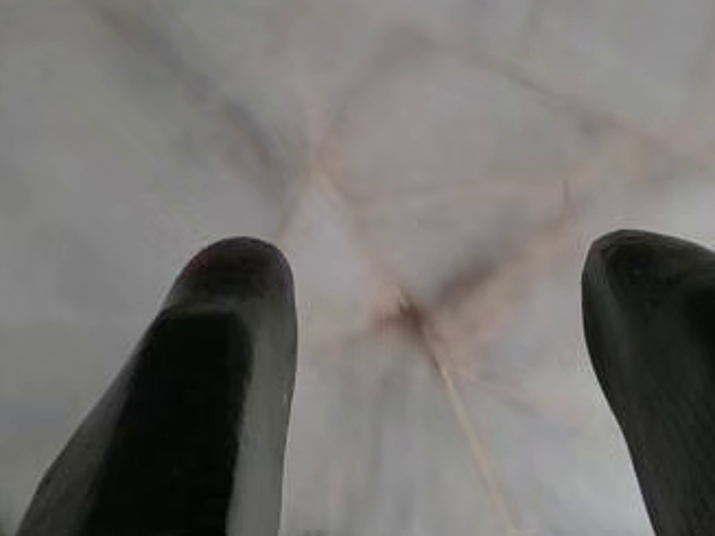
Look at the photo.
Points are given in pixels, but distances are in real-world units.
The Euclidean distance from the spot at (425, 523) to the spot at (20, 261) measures 38.2 cm.
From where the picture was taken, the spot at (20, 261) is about 72.1 cm away.
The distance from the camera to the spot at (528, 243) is 69.8 cm.
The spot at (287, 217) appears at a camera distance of 71.3 cm.
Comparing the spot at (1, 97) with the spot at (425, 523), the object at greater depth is the spot at (1, 97).
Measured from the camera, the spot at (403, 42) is 74.7 cm away.
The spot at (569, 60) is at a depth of 73.8 cm.
